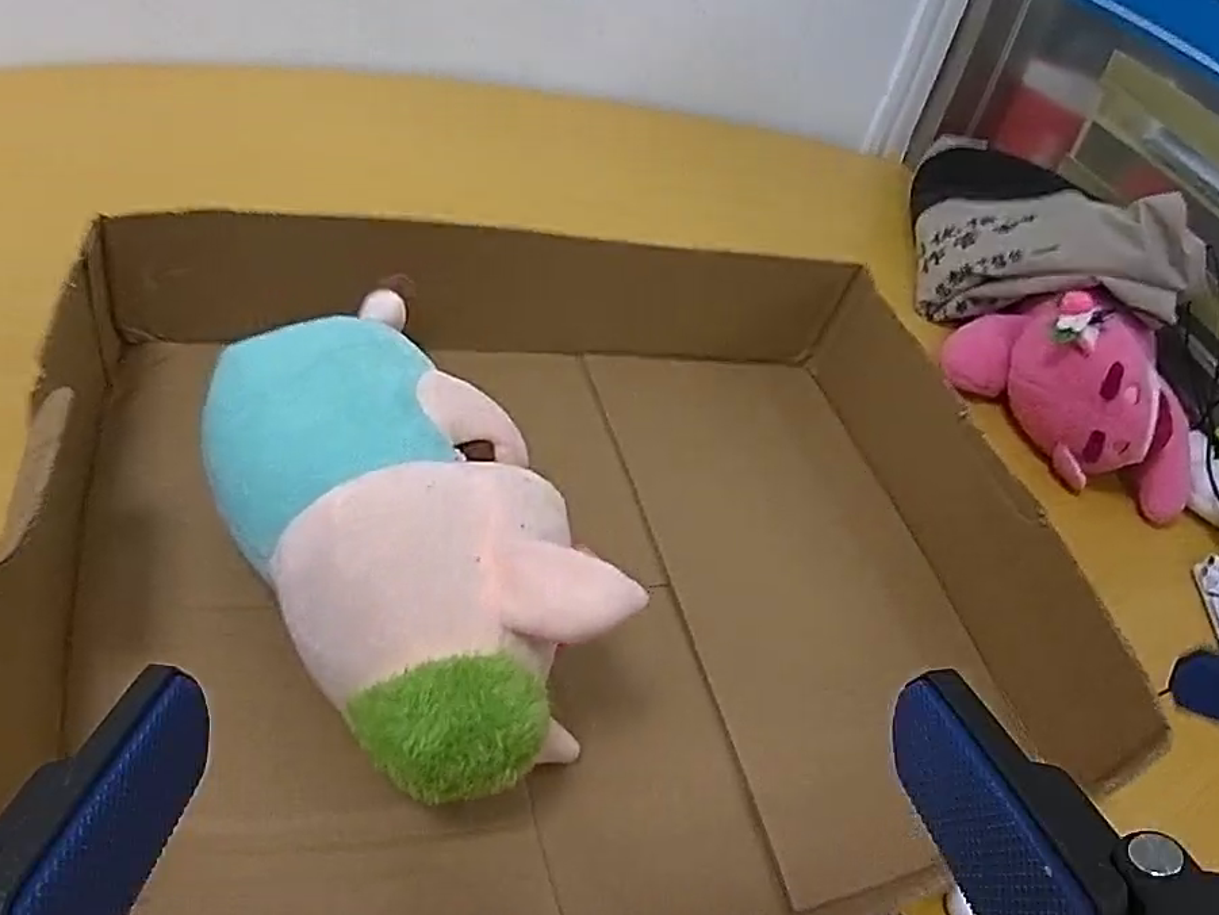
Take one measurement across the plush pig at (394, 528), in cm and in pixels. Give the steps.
Real span ≈ 19.5 cm
Edges: (248, 340), (573, 758)
Apparent span = √((573 − 248)² + (758 − 340)²) = 529 px
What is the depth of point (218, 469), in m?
0.280
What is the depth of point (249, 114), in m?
0.661
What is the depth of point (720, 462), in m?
0.447
